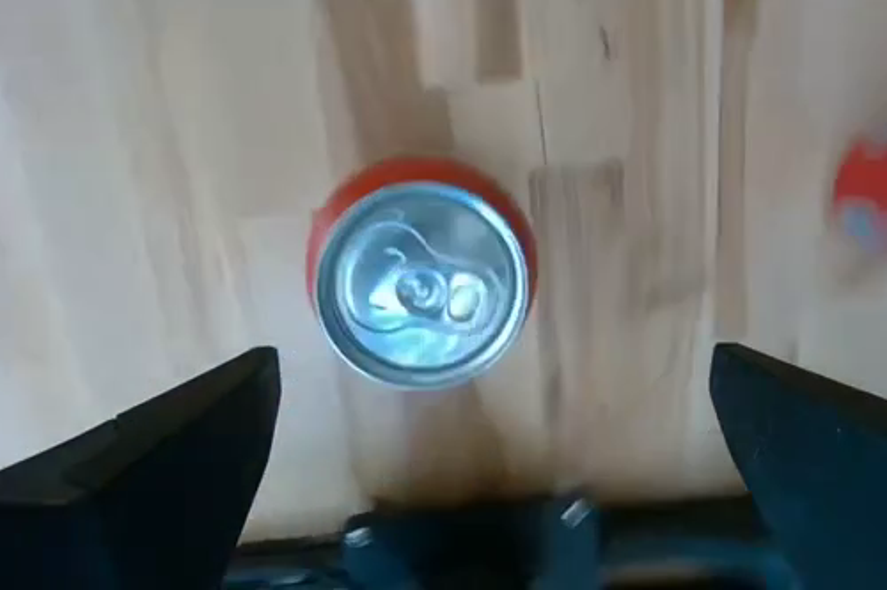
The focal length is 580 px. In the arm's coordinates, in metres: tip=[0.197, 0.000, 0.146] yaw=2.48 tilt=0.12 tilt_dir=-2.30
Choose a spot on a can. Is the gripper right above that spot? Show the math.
Can: at (423, 263)
Going straight down, the gripper lands at: (482, 313)
Offset right in the image ≈ -0.015 m
Offset up in the image ≈ 0.015 m
Image right, in the arm's axes = (cos(yaw), sin(yaw)) = (cos(2.48), sin(2.48)) = (-0.789, 0.614)
Image up, in the arm's axes = (-sin(yaw), cos(yaw)) = (-0.614, -0.789)
Move = offset right × image right + offset up × image up = -0.015 × (-0.789, 0.614) + 0.015 × (-0.614, -0.789) = (0.003, -0.021) m
Target = tip + move = (0.197, 0.000) + (0.003, -0.021) = (0.200, -0.021) m
Length of the move = √(0.003² + (-0.021)²) = 0.021 m
Lined up (within 0.02 m)? 0.021 ≥ 0.02, so no
